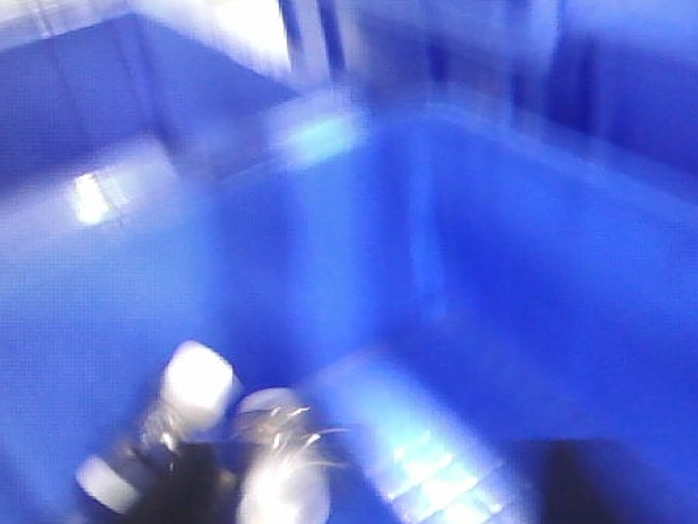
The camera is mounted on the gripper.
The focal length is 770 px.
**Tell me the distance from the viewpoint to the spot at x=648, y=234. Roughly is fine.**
14 inches

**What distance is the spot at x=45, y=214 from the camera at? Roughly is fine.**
31 inches

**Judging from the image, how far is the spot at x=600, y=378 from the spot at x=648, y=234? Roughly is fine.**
4 inches

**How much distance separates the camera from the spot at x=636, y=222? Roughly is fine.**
14 inches

